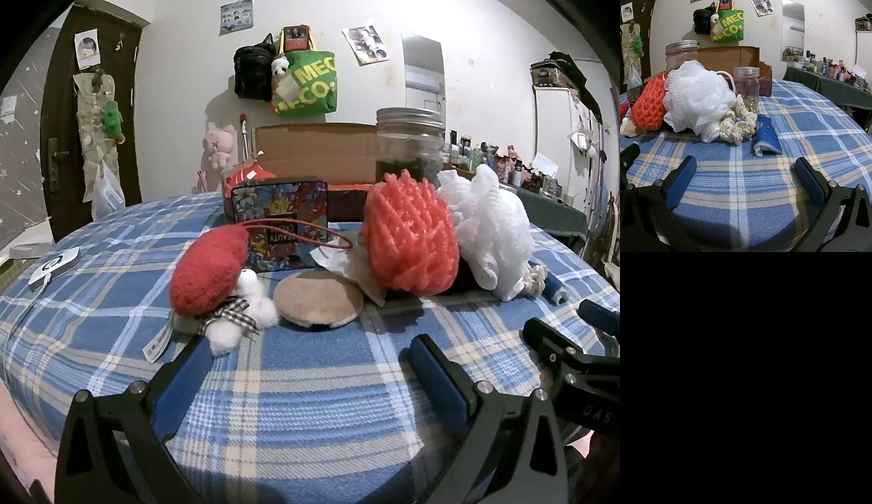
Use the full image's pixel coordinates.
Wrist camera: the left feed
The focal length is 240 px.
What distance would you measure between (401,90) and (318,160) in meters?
1.131

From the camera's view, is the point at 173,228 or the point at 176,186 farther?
the point at 176,186

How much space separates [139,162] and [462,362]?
5.932 feet

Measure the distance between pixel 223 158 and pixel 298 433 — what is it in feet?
4.420

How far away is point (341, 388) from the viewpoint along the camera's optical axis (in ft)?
0.296

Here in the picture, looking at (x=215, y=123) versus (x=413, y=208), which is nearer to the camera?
(x=413, y=208)

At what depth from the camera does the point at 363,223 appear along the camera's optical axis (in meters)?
0.142

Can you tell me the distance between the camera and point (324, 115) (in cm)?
113.0

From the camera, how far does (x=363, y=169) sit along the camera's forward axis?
478 mm

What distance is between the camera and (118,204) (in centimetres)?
88.1

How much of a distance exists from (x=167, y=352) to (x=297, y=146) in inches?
18.09

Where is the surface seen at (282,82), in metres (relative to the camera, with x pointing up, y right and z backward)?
(0.908, -0.135, -0.890)

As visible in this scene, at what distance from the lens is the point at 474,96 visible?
3.244ft

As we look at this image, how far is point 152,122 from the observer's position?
1057mm

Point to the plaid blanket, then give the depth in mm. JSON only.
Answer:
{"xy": [310, 418], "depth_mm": 78}

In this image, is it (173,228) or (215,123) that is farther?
(215,123)

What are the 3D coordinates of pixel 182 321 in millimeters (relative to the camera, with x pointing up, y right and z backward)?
(-28, -70, -113)

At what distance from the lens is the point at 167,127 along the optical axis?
109.0 centimetres
